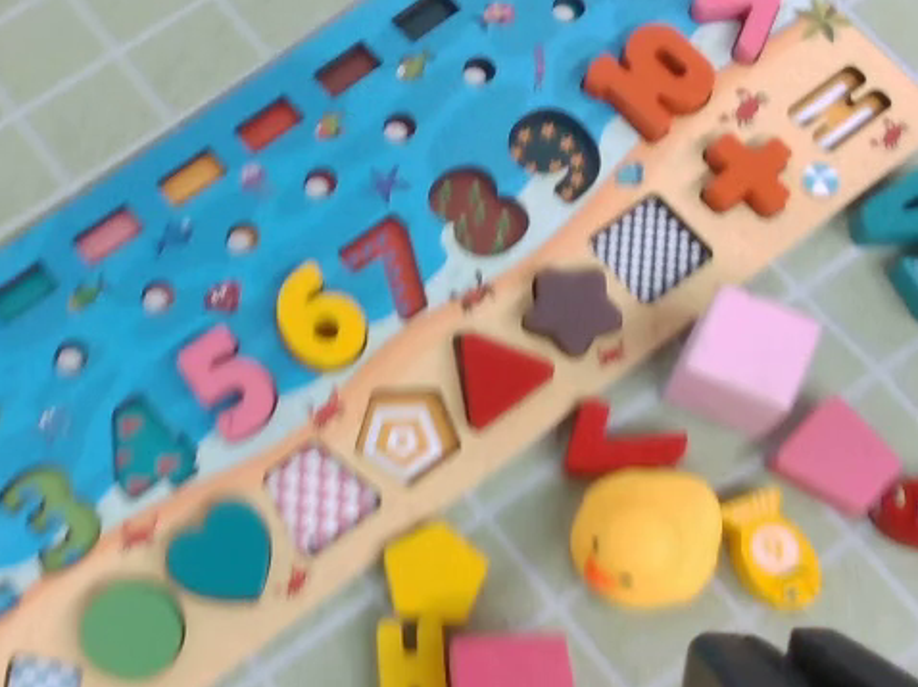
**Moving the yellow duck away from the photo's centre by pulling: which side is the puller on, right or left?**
right

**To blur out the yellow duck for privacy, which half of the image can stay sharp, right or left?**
left

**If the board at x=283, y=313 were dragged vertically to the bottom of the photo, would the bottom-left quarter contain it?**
yes

